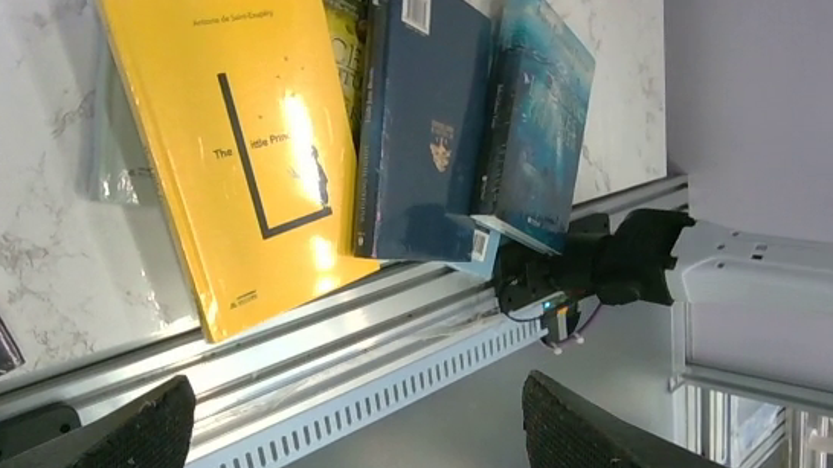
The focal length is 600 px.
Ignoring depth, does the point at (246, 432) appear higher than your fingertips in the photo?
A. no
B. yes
A. no
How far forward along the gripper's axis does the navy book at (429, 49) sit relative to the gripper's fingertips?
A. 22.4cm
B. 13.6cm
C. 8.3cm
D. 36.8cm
D. 36.8cm
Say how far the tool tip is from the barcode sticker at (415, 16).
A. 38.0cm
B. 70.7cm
A. 38.0cm
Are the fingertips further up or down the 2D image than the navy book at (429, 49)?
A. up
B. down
B. down
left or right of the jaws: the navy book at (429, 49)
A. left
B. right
B. right
